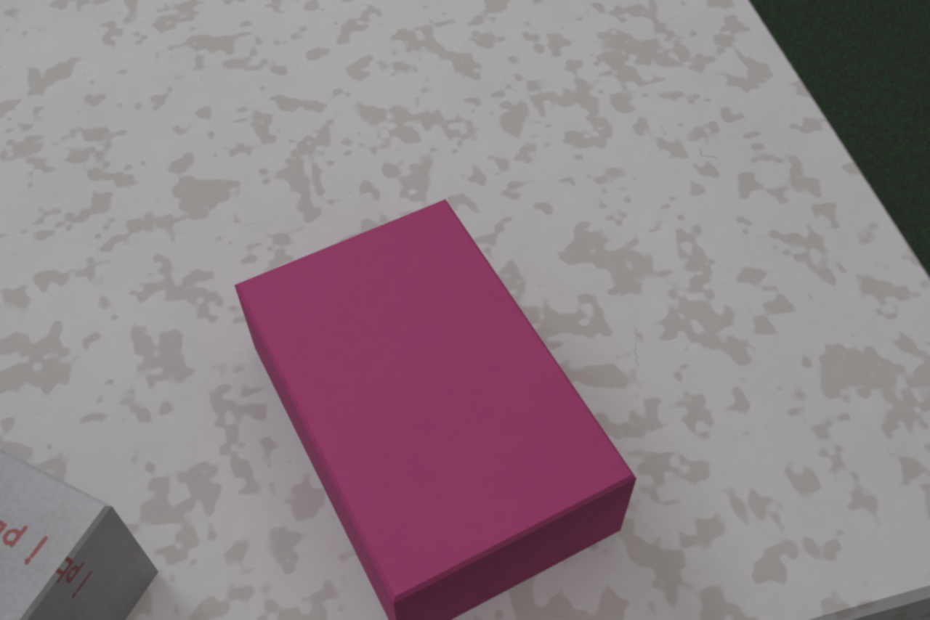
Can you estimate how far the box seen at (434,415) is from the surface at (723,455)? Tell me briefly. Around 7.1 centimeters, point to point.
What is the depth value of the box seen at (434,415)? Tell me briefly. About 20.9 centimeters.
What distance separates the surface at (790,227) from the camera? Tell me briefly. Looks like 27.2 centimeters.
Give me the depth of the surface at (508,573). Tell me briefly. The surface at (508,573) sits about 20.8 centimeters away.
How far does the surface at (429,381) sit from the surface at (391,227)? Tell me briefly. Straight line: 4.2 centimeters.
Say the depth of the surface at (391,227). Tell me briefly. It's roughly 23.7 centimeters from the lens.
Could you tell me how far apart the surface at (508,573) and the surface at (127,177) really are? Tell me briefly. Estimated: 15.6 centimeters.
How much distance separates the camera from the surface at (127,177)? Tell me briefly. Looks like 28.4 centimeters.
